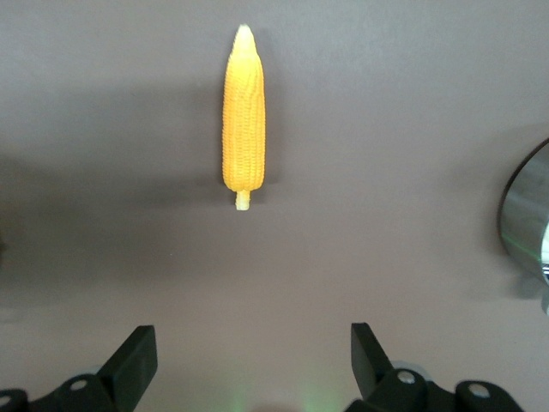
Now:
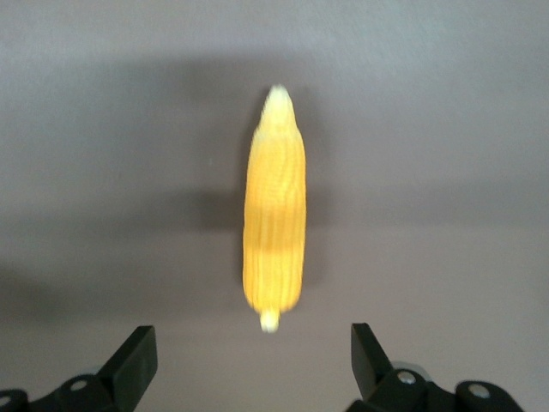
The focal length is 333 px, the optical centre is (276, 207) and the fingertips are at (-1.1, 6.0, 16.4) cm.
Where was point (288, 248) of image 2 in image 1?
[253, 136]
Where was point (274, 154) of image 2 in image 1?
[241, 69]
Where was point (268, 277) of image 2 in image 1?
[239, 160]
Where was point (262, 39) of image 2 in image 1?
out of view
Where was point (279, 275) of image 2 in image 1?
[247, 158]
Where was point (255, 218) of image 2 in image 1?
[229, 115]
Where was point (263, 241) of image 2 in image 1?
[235, 131]
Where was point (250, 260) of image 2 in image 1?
[227, 150]
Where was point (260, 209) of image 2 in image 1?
[232, 107]
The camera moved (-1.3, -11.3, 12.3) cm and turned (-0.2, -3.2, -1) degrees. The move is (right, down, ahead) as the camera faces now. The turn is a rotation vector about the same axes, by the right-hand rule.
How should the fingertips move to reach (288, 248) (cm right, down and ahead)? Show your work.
Same point in image 1: (253, 136)
Lens distortion: small
With the camera's turn undone = (253, 136) rotated by (0.2, 3.2, 1) degrees = (273, 135)
Disparity in y = 135 - 248 = -113 px
Pixels from centre = 135 - 207 = -72 px
Depth = (focal length × move down - pixels from centre × move ahead) / disparity = (333 × (-11.3) - (-72) × 12.3) / (-113) = (-3762.9 - (-885.6)) / (-113) = -2877.3 / (-113) = 25.5 cm
Right of the camera = (x - centre x) × depth / focal length = (288 - 276) × 25.5 / 333 = 0.9 cm
Down from the camera = (y - centre y) × depth / focal length = (248 - 207) × 25.5 / 333 = 3.1 cm
From the fingertips = (right, down, depth) - fingertips = (0.9, 3.1, 25.5) - (-1.1, 6.0, 16.4) = (2.0, -2.9, 9.1) cm
Between the fingers? no
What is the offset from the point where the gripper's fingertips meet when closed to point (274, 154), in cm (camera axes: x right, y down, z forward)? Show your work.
Same point in image 1: (241, 69)
Lens distortion: small
With the camera's turn undone = (241, 69) rotated by (0.2, 3.2, 1) degrees = (262, 68)
Disparity in y = 68 - 154 = -86 px
Pixels from centre = 68 - 207 = -139 px
Depth = (focal length × move down - pixels from centre × move ahead) / disparity = (333 × (-11.3) - (-139) × 12.3) / (-86) = (-3762.9 - (-1709.7)) / (-86) = -2053.2 / (-86) = 23.9 cm
Right of the camera = (x - centre x) × depth / focal length = (274 - 276) × 23.9 / 333 = -0.1 cm
Down from the camera = (y - centre y) × depth / focal length = (154 - 207) × 23.9 / 333 = -3.8 cm
From the fingertips = (right, down, depth) - fingertips = (-0.1, -3.8, 23.9) - (-1.1, 6.0, 16.4) = (1.0, -9.8, 7.5) cm
Between the fingers? no
